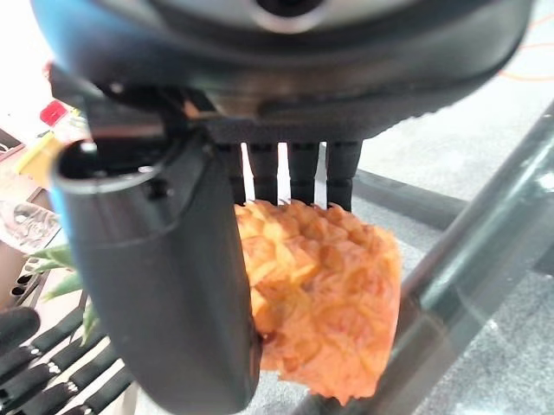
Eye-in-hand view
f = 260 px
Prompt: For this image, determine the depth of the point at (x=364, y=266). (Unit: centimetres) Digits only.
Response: 9.4

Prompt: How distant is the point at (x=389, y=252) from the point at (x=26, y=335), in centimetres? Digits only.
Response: 18.6

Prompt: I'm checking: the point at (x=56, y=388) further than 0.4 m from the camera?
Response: No.

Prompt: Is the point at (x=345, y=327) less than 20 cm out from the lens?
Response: Yes.

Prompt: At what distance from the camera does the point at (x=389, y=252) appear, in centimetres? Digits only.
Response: 10.2

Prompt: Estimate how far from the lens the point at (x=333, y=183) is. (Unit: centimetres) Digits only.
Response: 11.5

